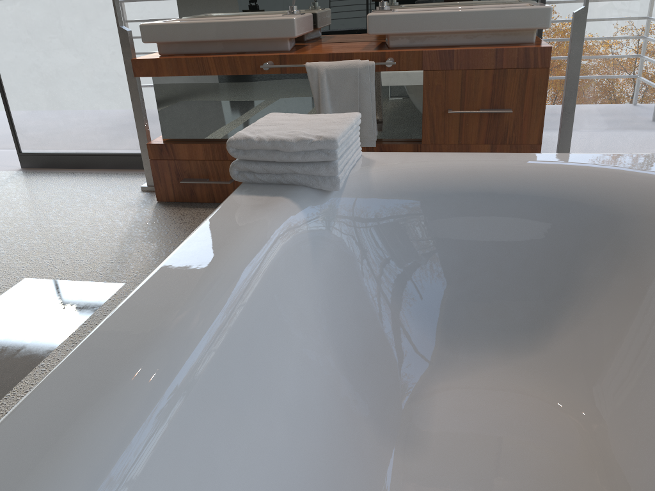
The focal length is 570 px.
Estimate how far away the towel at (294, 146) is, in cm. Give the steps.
Endpoints: (227, 151), (361, 150)
Physical size ≈ 37.2 cm
Size in the image = √((361 - 227)² + (151 - 150)²) = 134 px
Distance from the camera = focal length × physical size / size in the image = 570 × 37.2 / 134 = 158.2 cm
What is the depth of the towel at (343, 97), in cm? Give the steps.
Endpoints: (363, 60), (363, 146)
Physical size ≈ 37.3 cm
Size in the image = 146 - 60 = 86 px
Distance from the camera = focal length × physical size / size in the image = 570 × 37.3 / 86 = 247.2 cm
